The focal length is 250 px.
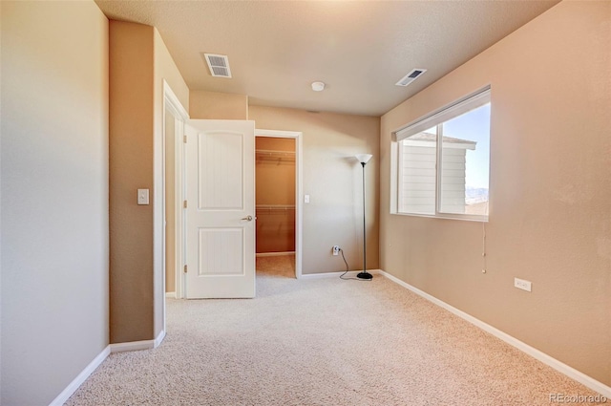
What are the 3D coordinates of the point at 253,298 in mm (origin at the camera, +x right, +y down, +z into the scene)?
(-613, 1125, 2938)

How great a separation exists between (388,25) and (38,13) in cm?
209

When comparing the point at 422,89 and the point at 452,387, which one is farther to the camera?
the point at 422,89

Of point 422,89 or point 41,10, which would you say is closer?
point 41,10

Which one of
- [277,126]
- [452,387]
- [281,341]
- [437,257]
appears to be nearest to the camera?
[452,387]

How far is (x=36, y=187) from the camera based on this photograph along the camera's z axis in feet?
4.09

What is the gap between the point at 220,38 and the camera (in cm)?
205

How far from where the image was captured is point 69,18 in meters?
1.44

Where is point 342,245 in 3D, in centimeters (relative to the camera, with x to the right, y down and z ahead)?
(57, 66, 383)

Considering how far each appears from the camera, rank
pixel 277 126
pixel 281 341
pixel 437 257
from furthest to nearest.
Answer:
pixel 277 126 > pixel 437 257 > pixel 281 341

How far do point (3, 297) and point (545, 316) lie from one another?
3.10 meters

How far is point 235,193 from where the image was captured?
115 inches

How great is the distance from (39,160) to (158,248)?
0.95 m

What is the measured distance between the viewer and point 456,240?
8.29 ft

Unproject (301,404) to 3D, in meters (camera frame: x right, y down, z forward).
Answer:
(-0.02, 1.11, 1.38)

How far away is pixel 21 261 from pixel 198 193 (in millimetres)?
1745

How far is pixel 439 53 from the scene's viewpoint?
2.22 m

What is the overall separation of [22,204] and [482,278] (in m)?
3.19

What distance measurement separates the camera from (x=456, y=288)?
2.52m

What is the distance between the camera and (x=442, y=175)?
9.52ft

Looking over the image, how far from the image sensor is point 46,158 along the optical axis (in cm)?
130

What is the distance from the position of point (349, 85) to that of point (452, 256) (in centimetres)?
217

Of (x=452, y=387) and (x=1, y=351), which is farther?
(x=452, y=387)
